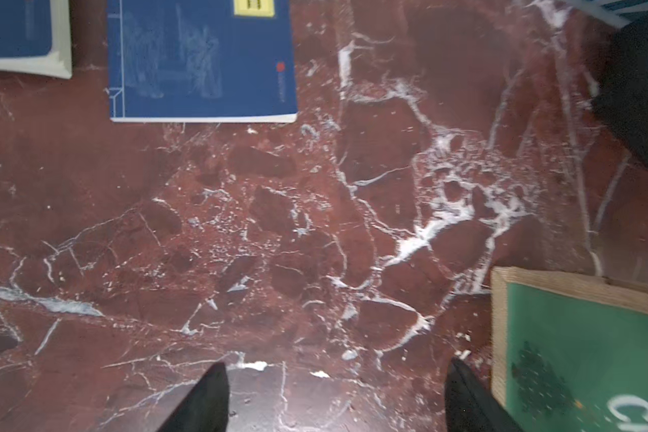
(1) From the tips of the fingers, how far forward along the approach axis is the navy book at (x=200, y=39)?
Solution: That'd be 212mm.
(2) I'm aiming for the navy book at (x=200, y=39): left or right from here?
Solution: Confirmed: left.
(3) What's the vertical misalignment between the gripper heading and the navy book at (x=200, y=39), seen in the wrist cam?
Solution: Approximately 61mm up.
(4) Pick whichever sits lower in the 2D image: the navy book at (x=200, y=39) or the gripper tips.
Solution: The gripper tips are lower in the 2D image.
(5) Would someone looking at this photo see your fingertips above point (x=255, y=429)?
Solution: Yes.
